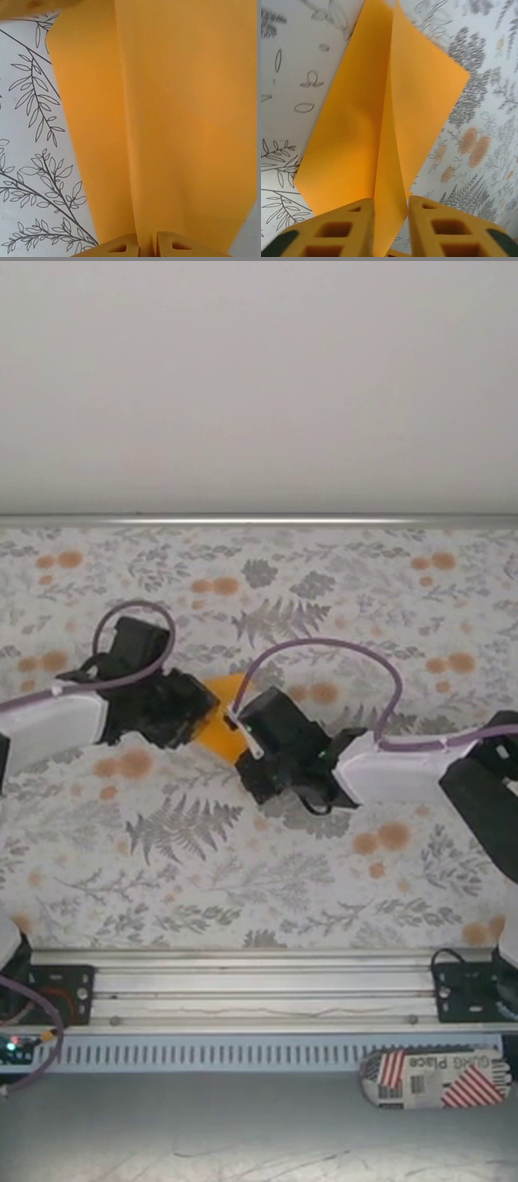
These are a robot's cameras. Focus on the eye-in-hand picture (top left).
[request] Looking down the gripper's axis, how far ahead of the tips is the paper at column 205, row 99? Tell me briefly.
[reply] Approximately 3.6 centimeters.
[request] Determine the lateral and vertical displacement of the end effector required to align it with the paper at column 205, row 99 in the end effector's frame. Use a full sentence.
[reply] The offset is 2.1 centimeters to the right and 3.9 centimeters up.
